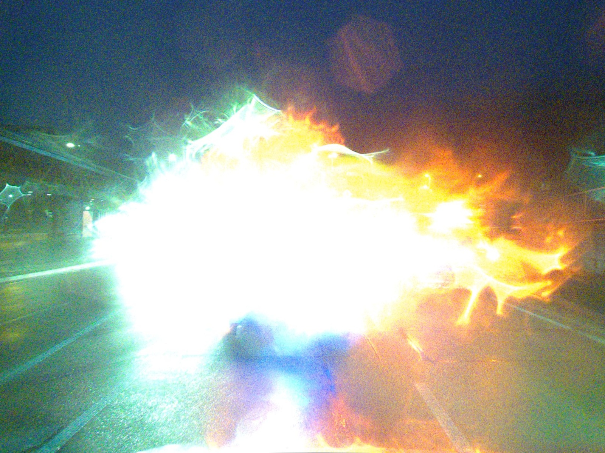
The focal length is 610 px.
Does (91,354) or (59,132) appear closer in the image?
(91,354)

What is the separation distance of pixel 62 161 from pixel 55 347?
81.0ft

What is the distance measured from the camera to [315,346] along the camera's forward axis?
757cm

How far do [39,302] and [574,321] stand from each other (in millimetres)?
9636

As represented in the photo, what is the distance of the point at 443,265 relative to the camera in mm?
11790

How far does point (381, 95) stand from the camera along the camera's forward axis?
5128cm

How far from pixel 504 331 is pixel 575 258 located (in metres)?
12.0

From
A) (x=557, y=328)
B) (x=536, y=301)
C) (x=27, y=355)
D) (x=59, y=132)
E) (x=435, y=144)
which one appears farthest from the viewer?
(x=435, y=144)

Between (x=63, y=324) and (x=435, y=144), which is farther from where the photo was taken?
(x=435, y=144)

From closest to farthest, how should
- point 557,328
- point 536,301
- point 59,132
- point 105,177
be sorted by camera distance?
1. point 557,328
2. point 536,301
3. point 59,132
4. point 105,177

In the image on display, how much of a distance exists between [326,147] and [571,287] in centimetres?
3974

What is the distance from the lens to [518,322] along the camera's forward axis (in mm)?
9477

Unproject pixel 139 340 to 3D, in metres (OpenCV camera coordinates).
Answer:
(-2.09, 1.40, 7.92)

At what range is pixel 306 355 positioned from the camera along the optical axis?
7.48m

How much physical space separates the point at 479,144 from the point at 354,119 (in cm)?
1408

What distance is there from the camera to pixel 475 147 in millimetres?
40410

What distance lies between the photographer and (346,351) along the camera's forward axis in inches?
296

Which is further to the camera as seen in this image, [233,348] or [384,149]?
[384,149]

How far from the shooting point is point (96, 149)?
4519 centimetres

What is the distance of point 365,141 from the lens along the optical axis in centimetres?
5195

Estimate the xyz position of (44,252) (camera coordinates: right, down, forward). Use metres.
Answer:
(-9.32, 0.91, 22.33)

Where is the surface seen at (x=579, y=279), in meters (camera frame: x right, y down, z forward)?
(7.02, 1.29, 15.31)

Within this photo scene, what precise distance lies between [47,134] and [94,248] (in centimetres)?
972
